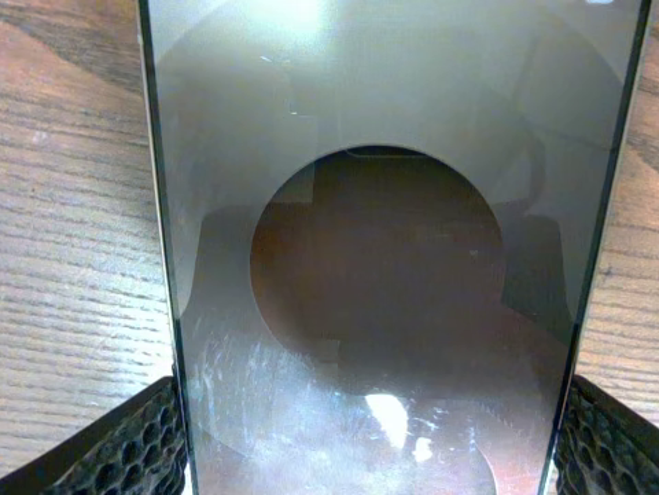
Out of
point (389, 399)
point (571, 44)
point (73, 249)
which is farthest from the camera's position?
point (73, 249)

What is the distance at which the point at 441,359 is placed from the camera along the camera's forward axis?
0.082m

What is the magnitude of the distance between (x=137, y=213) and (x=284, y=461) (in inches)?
2.69

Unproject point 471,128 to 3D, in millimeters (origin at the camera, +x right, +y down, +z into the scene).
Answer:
(23, -19, 69)

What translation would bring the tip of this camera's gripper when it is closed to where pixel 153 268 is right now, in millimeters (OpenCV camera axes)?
(-52, -28, 24)

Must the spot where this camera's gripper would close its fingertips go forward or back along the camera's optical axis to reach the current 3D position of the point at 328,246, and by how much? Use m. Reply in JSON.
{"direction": "back", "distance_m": 0.018}

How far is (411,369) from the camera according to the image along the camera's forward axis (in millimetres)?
83

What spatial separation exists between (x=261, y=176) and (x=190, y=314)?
0.029m

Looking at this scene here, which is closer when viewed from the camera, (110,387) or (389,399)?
(389,399)

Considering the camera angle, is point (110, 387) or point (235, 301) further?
point (110, 387)

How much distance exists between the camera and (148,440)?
0.083 metres

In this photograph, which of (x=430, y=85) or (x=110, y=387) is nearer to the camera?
(x=430, y=85)

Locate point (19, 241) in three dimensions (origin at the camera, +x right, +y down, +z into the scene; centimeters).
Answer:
(-7.6, -0.2, 11.6)

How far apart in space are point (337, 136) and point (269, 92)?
0.040 feet

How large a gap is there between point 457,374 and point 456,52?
0.056m

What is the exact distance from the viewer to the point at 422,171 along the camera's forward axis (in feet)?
0.236

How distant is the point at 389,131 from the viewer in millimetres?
70

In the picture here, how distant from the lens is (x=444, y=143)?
70 mm

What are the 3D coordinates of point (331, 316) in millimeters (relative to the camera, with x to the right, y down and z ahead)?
(1, 12, 81)

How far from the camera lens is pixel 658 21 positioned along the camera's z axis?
10.3 cm

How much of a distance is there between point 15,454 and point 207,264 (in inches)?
4.28

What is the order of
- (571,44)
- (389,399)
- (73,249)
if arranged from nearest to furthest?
(571,44), (389,399), (73,249)

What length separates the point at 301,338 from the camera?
8.2cm

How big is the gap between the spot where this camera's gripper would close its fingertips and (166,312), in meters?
0.060

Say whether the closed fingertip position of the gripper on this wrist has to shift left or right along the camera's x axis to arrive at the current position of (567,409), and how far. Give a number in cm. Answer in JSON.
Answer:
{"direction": "right", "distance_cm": 3.7}

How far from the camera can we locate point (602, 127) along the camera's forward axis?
0.068 m

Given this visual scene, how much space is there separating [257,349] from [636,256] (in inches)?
4.42
